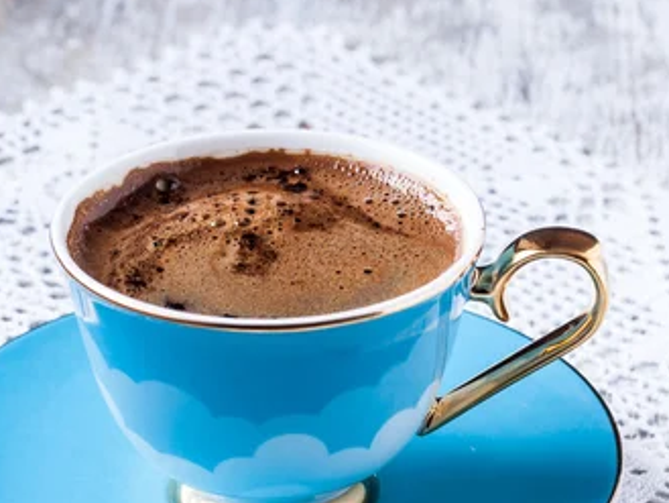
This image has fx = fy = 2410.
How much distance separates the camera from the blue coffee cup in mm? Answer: Around 463 millimeters
